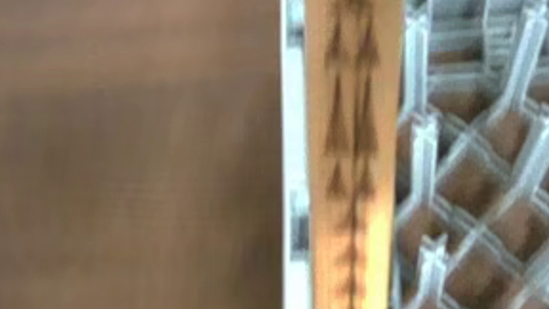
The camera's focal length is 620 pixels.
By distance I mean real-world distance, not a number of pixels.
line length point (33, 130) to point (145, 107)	0.075 metres.
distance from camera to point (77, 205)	0.390 metres.
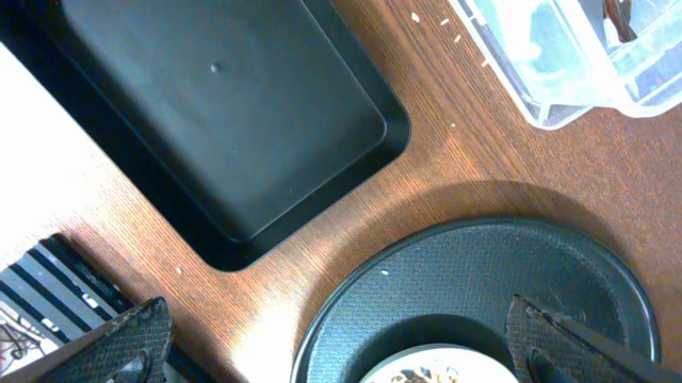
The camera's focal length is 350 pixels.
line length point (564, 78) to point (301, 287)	0.275 metres.
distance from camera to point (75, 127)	0.276 metres.
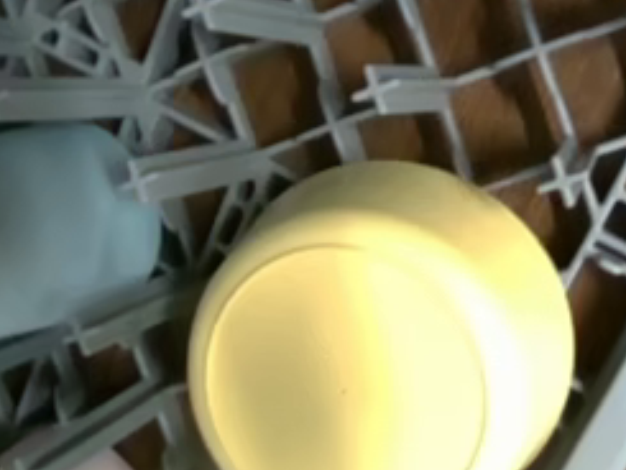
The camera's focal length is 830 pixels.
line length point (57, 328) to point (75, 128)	0.093 metres.
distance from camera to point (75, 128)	0.311 metres.
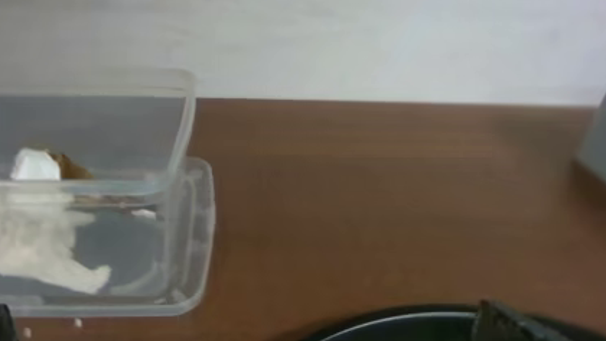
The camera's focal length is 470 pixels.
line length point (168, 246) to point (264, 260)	0.076 metres.
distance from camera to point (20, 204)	0.253 metres.
